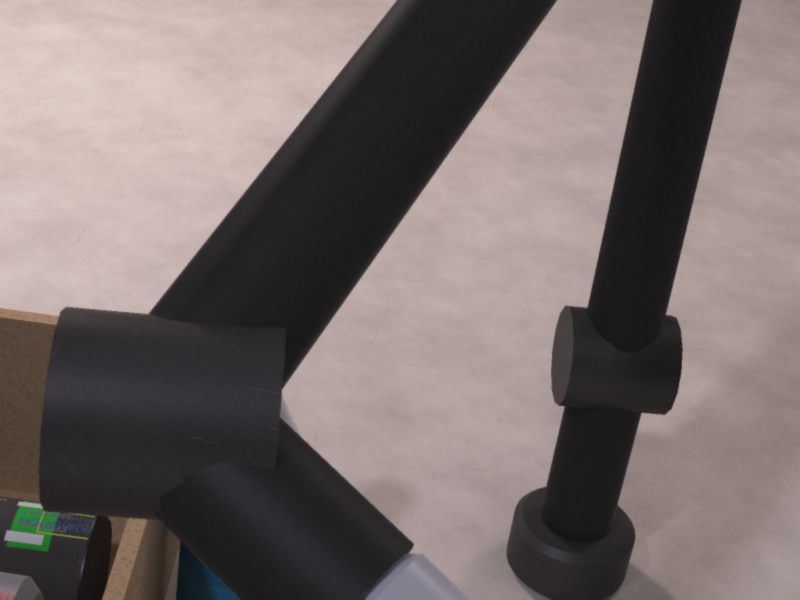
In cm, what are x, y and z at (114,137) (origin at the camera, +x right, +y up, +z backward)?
(-23.7, 13.5, -128.0)

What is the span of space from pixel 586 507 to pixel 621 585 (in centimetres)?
6.9

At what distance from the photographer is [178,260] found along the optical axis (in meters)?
1.126

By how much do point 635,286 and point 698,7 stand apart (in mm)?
146

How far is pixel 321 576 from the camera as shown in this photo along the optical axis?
37.5 centimetres

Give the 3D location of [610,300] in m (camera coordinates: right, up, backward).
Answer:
(0.107, 0.000, -0.784)

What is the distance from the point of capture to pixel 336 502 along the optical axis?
0.385 meters

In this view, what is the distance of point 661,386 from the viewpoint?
0.797 metres

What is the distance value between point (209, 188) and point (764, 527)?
520 millimetres

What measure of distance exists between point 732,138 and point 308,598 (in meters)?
1.142

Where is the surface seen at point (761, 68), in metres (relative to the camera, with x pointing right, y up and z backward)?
(0.377, 0.241, -1.607)

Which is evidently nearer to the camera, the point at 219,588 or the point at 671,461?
the point at 219,588

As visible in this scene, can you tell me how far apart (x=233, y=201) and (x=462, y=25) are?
2.509 feet

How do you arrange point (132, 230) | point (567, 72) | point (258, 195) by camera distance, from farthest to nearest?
point (567, 72) → point (132, 230) → point (258, 195)

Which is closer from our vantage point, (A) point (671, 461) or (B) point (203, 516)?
(B) point (203, 516)

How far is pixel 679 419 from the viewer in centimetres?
103.7

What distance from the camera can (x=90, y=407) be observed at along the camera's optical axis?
0.377 metres

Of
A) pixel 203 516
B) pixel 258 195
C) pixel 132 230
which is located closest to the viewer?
pixel 203 516

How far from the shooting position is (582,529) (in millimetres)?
853

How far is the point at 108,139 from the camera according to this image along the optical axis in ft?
4.185

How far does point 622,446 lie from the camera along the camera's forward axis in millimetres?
827

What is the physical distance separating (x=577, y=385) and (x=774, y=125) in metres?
0.770
